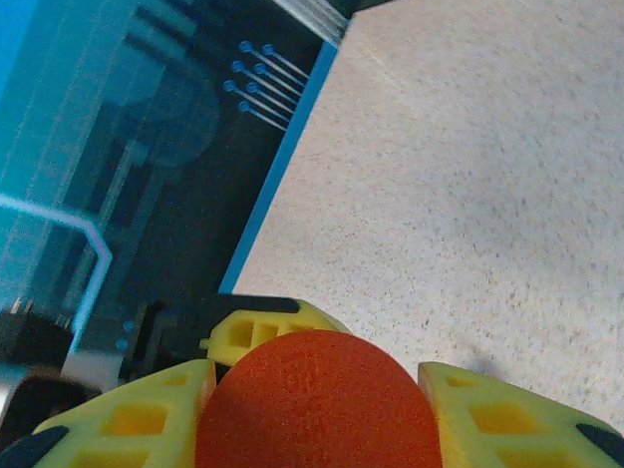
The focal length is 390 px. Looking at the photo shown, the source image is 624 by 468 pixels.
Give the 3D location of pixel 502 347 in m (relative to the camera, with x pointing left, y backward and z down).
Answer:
(-0.158, -0.319, 0.094)

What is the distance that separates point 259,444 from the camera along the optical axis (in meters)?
0.073

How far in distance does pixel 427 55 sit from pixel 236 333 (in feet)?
1.578

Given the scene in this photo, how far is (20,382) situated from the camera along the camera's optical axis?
0.307ft

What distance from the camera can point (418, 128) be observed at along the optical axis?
0.476 m

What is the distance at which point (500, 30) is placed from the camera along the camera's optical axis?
424 millimetres

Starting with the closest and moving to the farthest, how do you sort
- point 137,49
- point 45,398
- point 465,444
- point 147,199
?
point 465,444, point 45,398, point 137,49, point 147,199

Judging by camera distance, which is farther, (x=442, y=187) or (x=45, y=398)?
(x=442, y=187)

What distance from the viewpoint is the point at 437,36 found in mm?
502

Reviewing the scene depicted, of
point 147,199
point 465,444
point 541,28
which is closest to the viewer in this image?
point 465,444

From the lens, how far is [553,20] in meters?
0.378

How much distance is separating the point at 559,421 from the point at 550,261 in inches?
11.45

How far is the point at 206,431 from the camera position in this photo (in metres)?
0.074

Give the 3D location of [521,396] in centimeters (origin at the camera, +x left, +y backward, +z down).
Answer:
(-3.9, -7.1, 3.0)

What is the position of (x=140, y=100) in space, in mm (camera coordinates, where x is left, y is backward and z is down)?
(273, -619, -212)

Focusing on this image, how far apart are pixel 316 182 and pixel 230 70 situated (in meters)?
0.261

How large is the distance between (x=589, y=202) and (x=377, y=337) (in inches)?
9.24

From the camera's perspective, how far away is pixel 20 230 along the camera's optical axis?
0.580 metres

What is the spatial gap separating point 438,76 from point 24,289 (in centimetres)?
67.5

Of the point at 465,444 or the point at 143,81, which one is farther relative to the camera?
the point at 143,81

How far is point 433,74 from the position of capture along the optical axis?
1.590 ft

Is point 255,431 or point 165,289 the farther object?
point 165,289

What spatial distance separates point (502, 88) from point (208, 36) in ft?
1.566
